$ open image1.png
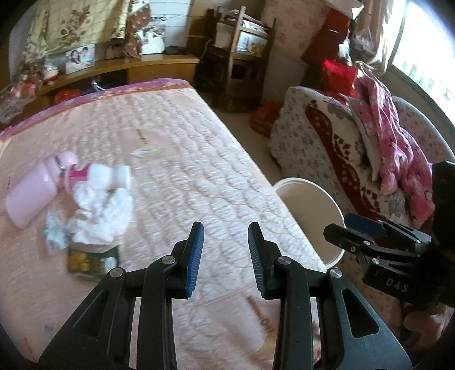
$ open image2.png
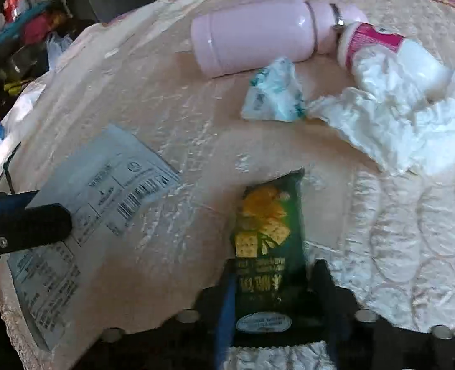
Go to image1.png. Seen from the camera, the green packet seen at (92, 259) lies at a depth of 5.9 in.
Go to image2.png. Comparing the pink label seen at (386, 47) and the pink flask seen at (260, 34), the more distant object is the pink flask.
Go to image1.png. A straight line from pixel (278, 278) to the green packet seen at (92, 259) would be 8.1 in long.
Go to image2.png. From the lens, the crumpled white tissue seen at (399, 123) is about 4.7 in away.
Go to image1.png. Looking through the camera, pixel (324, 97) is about 25.7 in away.
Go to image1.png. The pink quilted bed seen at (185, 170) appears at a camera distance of 11.7 in.
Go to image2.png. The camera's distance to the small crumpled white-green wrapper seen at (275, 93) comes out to 6.6 in.
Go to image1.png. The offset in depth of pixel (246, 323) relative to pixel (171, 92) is -12.8 in.
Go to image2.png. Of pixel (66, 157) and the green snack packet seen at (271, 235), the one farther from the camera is pixel (66, 157).
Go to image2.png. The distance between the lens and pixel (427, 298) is 3.6 in.
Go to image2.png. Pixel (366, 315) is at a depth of 2.6 in.
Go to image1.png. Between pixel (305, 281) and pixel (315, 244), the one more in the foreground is pixel (305, 281).
